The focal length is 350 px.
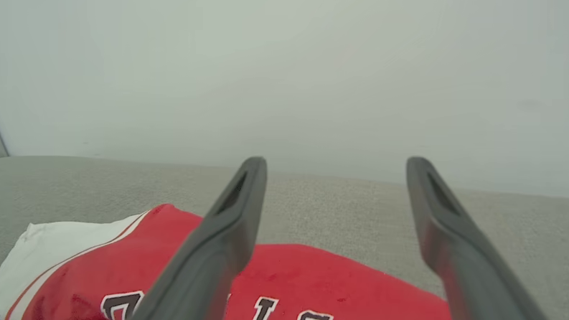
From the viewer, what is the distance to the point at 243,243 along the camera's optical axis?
0.289ft

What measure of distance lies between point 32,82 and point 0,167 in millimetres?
330

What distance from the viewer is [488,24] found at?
1.623 ft

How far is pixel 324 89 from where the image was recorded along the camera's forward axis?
62.0 cm

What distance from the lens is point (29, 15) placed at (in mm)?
770

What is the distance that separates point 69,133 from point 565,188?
104.3 centimetres

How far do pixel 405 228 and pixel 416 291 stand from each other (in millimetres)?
138

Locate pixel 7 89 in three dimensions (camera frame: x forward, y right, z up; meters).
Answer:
(0.875, -0.641, 0.166)

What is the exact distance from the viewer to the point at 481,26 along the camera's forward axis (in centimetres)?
49.8

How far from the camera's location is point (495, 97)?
530 mm

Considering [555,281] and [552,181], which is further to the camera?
[552,181]

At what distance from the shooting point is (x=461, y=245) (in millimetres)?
71

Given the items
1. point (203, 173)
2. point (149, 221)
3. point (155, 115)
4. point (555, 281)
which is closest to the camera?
point (555, 281)

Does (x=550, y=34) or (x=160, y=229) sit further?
(x=550, y=34)

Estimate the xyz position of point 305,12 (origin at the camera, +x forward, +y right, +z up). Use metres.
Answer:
(0.579, 0.035, 0.249)

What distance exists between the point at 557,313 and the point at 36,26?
98.3 cm

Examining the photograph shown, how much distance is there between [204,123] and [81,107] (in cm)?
30.5

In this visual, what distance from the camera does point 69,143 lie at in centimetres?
88.5

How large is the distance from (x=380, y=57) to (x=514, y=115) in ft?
0.800

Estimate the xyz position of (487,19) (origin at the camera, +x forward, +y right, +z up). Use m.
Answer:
(0.492, 0.311, 0.218)

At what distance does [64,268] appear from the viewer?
0.275 metres

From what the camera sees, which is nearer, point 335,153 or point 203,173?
point 203,173

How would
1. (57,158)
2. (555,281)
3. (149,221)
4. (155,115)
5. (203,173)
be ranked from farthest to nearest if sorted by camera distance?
(155,115)
(57,158)
(203,173)
(149,221)
(555,281)
